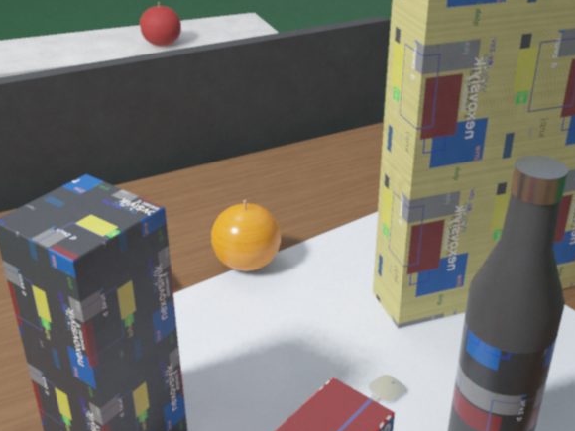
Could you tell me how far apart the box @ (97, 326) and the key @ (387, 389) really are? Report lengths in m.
0.253 m.
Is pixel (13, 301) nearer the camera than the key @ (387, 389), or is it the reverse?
Pixel (13, 301).
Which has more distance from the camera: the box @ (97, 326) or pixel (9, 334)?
Pixel (9, 334).
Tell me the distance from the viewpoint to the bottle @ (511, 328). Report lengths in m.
0.452 m.
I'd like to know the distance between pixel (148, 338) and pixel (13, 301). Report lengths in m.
0.087 m.
